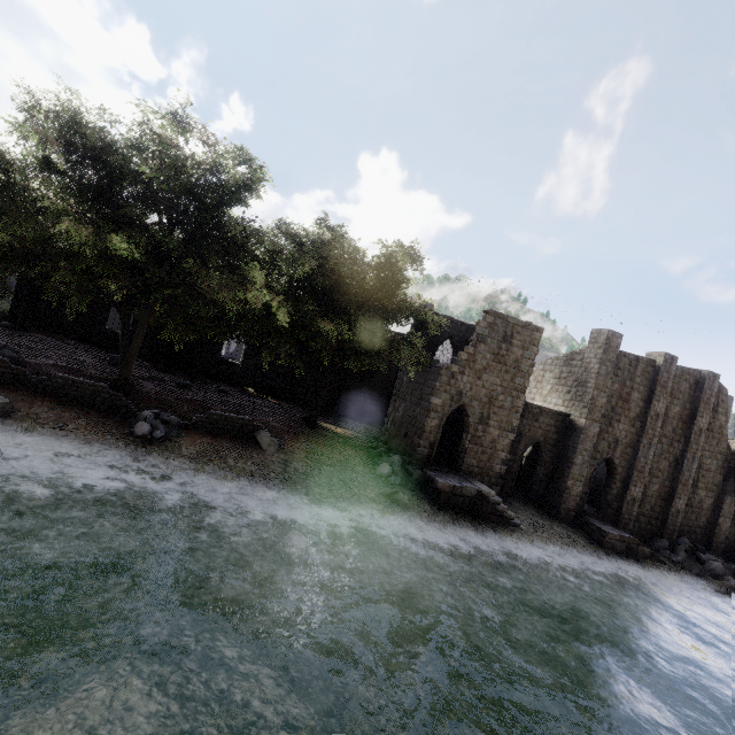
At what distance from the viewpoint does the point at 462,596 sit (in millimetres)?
12414

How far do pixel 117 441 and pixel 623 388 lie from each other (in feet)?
93.7

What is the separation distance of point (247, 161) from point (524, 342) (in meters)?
17.4

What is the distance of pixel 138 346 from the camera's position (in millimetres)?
16141

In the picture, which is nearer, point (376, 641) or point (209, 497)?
point (376, 641)

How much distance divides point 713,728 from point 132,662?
50.1ft

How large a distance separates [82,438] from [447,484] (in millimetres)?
15446

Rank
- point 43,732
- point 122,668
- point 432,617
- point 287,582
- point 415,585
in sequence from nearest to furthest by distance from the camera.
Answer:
1. point 43,732
2. point 122,668
3. point 287,582
4. point 432,617
5. point 415,585

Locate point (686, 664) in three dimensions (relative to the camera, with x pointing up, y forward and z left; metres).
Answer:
(-10.80, 13.37, -11.59)

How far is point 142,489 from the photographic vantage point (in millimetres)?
11477

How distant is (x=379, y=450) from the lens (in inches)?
830

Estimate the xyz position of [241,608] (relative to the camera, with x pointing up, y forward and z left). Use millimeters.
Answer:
(-5759, 8797, 3010)

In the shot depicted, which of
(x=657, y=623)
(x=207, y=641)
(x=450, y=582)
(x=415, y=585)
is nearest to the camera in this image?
(x=207, y=641)

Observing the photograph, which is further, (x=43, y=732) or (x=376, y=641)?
(x=376, y=641)

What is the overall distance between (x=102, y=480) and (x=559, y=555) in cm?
2058

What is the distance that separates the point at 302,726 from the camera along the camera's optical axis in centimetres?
659

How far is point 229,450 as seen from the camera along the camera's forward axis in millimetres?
15406

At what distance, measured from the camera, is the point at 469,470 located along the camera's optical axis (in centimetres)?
2162

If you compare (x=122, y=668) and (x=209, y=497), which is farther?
(x=209, y=497)

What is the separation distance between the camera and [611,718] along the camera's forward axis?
9.39 m

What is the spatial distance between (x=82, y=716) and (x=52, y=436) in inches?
362

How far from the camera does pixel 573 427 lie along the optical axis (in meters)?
24.3

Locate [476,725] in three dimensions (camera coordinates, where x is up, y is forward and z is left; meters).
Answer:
(-7.62, 7.83, -2.31)
